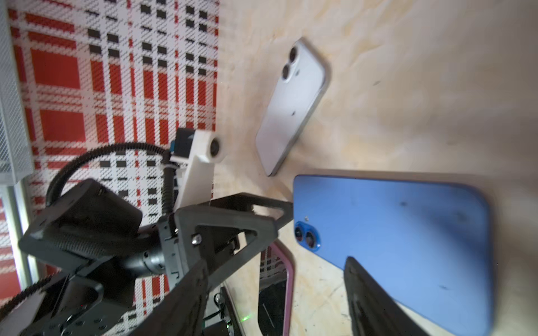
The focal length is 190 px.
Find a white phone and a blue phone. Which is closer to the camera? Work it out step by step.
White phone: pixel (303, 81), depth ≈ 19.0 cm
Blue phone: pixel (413, 230), depth ≈ 10.9 cm
Compare the depths: 10.9 < 19.0
Answer: blue phone
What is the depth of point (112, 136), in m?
0.48
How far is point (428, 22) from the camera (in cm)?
10.6
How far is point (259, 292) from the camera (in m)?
0.28
